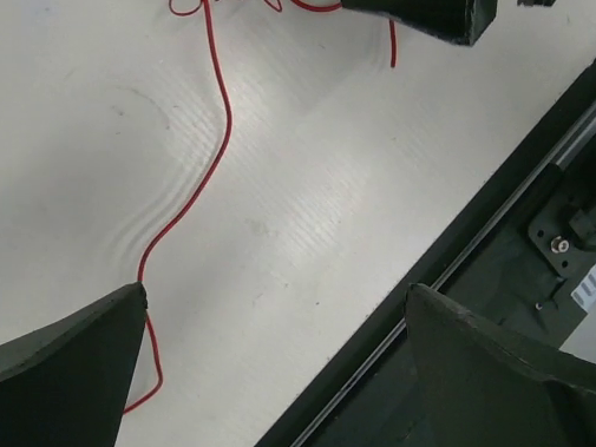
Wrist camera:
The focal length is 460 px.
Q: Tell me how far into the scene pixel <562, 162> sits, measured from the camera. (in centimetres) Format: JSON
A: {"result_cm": 40}
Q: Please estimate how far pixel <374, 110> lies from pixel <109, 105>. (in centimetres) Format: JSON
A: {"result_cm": 18}
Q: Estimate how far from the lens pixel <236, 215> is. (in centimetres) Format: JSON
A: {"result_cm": 32}
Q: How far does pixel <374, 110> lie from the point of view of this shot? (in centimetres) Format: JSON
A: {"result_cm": 34}
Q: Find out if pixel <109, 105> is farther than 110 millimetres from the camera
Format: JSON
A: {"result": true}
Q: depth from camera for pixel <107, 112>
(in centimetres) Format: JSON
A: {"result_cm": 28}
